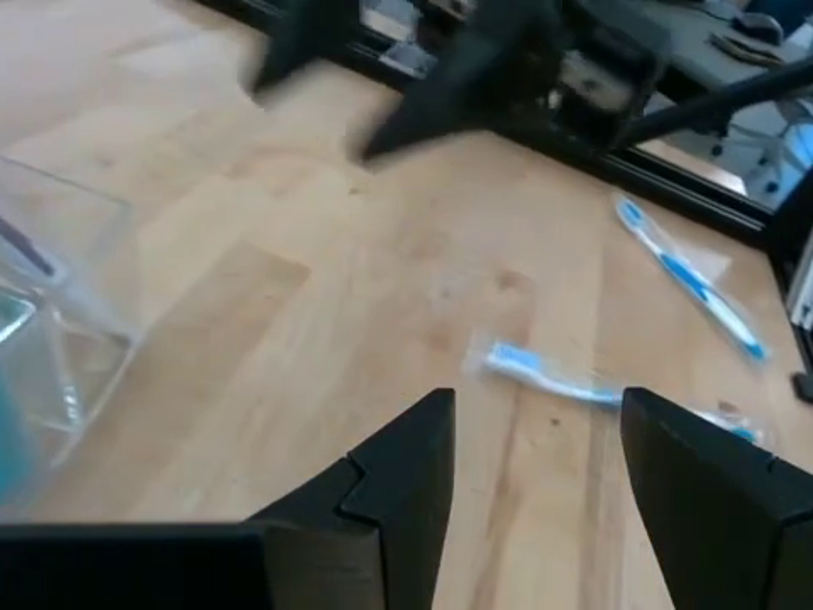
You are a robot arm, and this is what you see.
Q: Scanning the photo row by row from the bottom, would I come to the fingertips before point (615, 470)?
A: no
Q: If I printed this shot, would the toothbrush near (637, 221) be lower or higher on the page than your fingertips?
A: higher
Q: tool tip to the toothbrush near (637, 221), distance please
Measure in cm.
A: 43.2
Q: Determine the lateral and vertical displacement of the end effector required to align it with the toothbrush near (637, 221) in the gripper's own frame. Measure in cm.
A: right: 12.9, down: 4.0
